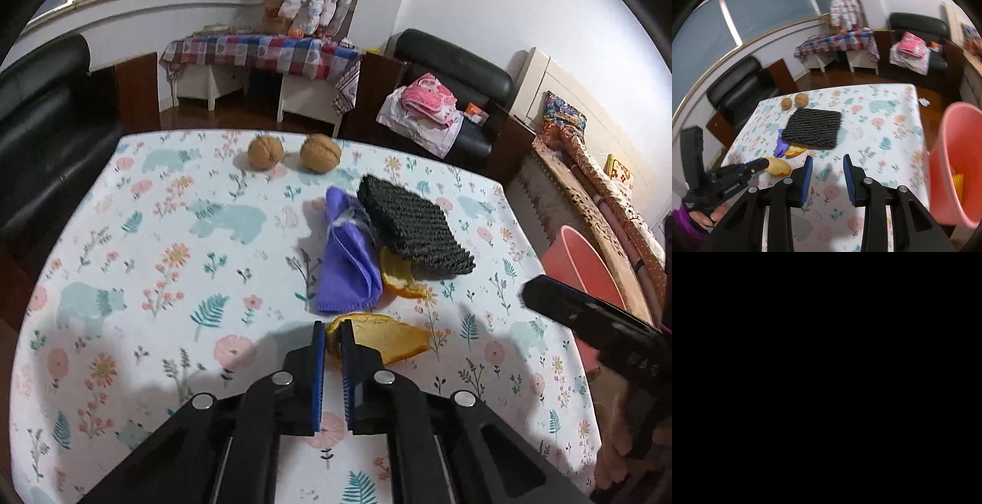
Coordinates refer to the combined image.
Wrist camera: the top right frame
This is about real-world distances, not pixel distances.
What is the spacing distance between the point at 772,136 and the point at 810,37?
2159 millimetres

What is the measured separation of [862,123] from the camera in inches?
8.39

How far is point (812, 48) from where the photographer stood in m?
1.440

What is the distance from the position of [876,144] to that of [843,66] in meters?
1.771

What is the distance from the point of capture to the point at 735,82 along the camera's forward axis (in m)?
0.994

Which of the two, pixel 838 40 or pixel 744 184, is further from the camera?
pixel 838 40

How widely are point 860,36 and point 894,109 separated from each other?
118.8 centimetres

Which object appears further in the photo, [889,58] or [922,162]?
[889,58]

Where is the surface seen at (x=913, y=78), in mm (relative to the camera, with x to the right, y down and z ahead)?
(831, -471, 860)

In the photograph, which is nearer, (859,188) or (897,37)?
(859,188)

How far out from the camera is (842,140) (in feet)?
0.666

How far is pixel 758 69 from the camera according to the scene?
1.141 meters

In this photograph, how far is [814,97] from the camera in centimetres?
31.1

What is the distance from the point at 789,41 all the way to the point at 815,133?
77.39 inches

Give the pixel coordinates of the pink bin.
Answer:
[953, 155]

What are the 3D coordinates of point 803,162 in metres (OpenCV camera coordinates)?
(-0.042, 0.060, 0.198)

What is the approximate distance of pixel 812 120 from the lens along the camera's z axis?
0.215 metres

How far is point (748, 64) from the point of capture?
105.9cm
